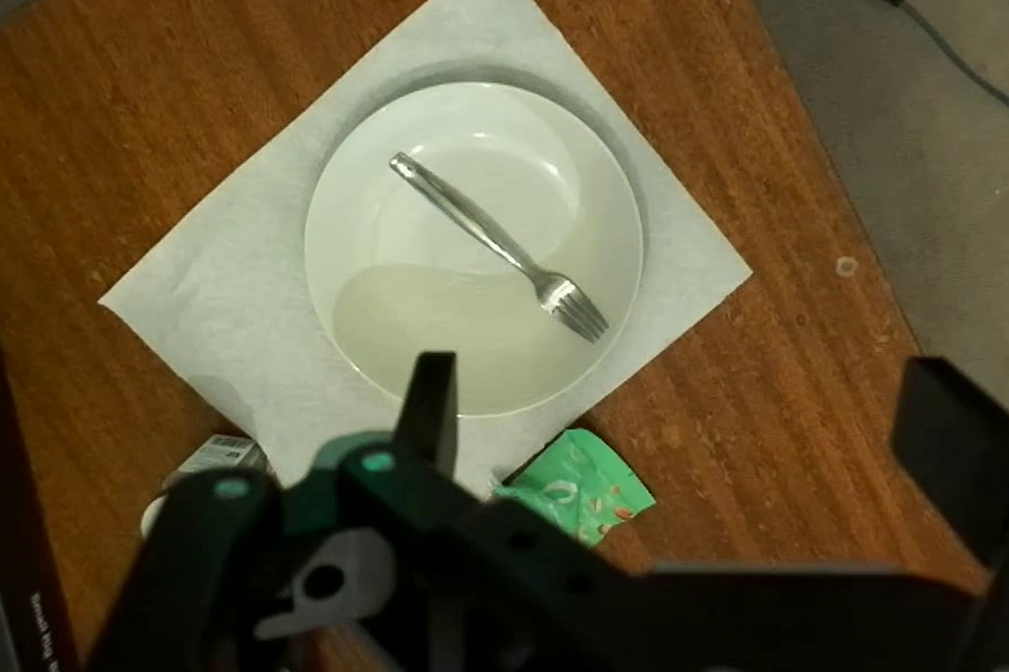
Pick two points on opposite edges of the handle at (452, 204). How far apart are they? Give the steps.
Actual span ≈ 11.8 cm
Edge pixels: (394, 157), (535, 270)
Span in pixels = √((535 − 394)² + (270 − 157)²) = 181 px
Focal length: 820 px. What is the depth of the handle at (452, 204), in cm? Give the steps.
Depth = focal length × actual span / span in pixels = 820 × 11.8 / 181 = 53.5 cm
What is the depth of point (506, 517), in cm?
9.5
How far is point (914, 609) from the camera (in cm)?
9.0
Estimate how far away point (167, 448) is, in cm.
57.1
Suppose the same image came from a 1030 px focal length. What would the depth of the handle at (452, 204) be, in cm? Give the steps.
Depth = focal length × actual span / span in pixels = 1030 × 11.8 / 181 = 67.1 cm
